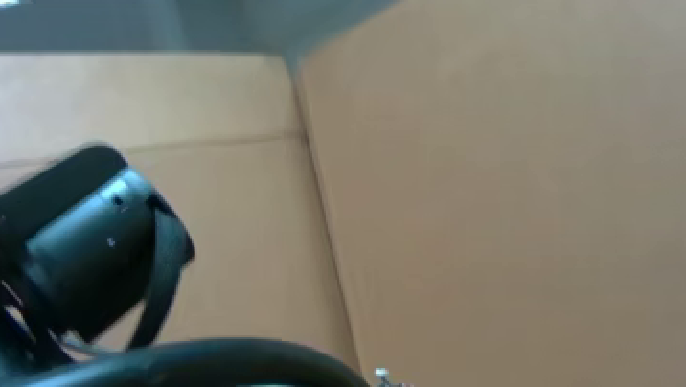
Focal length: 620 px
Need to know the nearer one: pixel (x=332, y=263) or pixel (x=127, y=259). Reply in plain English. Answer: Pixel (x=127, y=259) is closer.
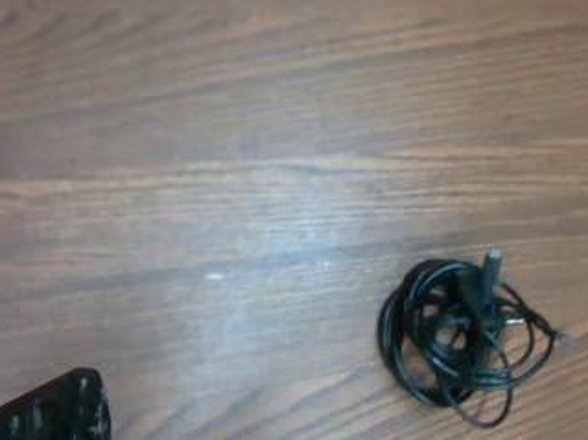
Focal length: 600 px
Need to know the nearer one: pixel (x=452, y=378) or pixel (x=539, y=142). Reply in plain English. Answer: Pixel (x=452, y=378) is closer.
